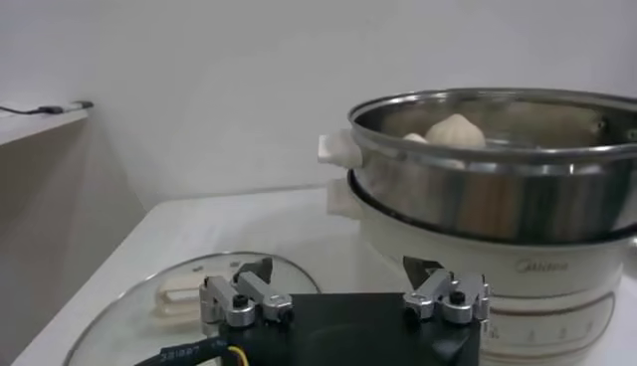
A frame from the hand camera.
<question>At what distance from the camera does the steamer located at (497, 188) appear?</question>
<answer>23.5 centimeters</answer>
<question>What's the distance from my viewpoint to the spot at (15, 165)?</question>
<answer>68.6 centimeters</answer>
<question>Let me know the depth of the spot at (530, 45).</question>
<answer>63.4 centimeters</answer>
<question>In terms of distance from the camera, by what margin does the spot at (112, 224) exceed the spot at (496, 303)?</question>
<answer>48.4 centimeters</answer>
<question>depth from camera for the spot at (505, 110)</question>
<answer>44.1 centimeters</answer>
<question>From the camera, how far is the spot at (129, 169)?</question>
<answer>70.6 centimeters</answer>
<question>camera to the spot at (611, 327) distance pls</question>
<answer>34.9 centimeters</answer>
